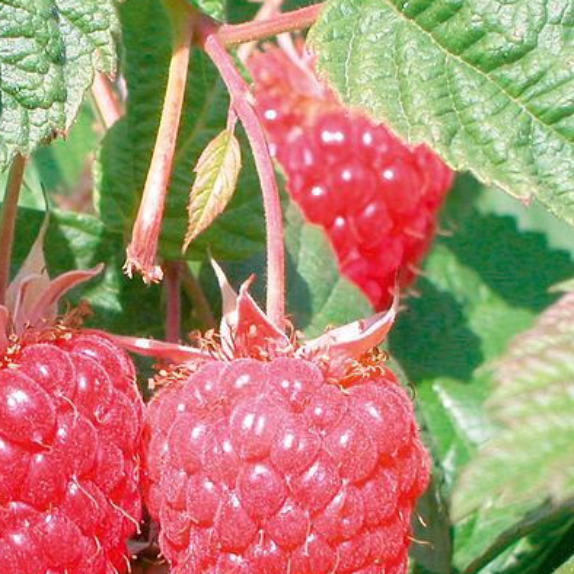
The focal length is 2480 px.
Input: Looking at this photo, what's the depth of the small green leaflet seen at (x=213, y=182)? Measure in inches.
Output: Maybe 6.8 in.
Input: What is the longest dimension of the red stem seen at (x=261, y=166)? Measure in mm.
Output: Estimated 22 mm.
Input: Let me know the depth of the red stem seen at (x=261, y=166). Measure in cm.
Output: Close to 17.3 cm.
